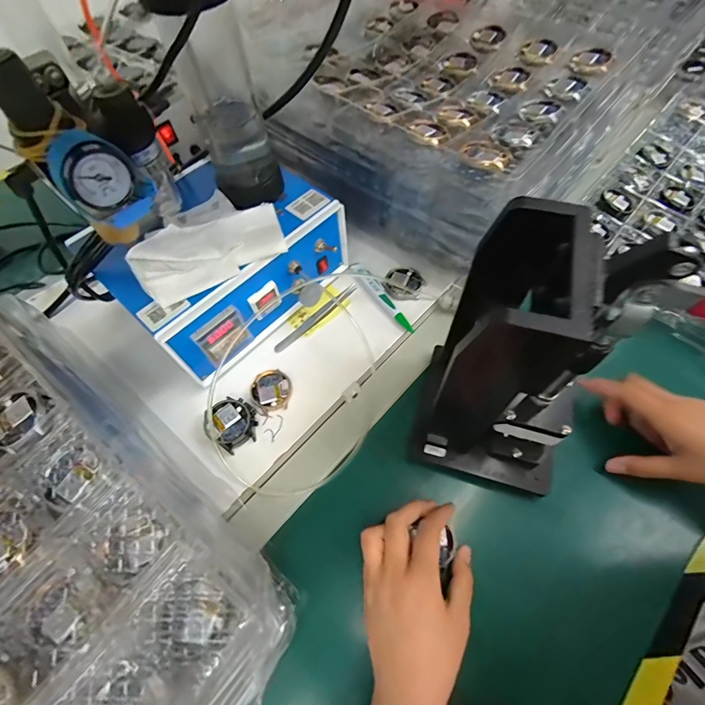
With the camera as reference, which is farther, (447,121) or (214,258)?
(447,121)

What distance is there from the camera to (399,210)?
431mm

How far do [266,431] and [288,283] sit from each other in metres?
0.159

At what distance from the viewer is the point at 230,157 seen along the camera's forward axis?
364mm

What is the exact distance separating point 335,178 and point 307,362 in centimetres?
23.4

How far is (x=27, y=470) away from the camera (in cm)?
27.0

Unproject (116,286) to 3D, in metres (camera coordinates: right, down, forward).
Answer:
(-0.224, -0.062, 0.351)

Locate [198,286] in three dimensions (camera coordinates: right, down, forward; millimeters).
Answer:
(-141, -60, 341)

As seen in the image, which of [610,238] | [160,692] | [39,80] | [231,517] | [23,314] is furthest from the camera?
[610,238]

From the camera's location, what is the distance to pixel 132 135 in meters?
0.289

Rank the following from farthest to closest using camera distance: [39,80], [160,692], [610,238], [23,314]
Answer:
[610,238]
[23,314]
[39,80]
[160,692]

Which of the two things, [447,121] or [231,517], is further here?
[447,121]

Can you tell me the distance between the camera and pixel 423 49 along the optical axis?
494mm

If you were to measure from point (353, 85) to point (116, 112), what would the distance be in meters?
0.263

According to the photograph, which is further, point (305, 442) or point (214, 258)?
point (305, 442)

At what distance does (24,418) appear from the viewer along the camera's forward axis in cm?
28.0

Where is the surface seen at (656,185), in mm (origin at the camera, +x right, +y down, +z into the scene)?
(423, -232, 516)

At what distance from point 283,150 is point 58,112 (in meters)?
0.284

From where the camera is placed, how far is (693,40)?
55.4cm

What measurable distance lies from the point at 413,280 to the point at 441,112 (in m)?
0.186

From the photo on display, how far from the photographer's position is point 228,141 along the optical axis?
0.357 meters

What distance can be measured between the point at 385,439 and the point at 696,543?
30.1 centimetres

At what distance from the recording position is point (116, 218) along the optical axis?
0.280 m
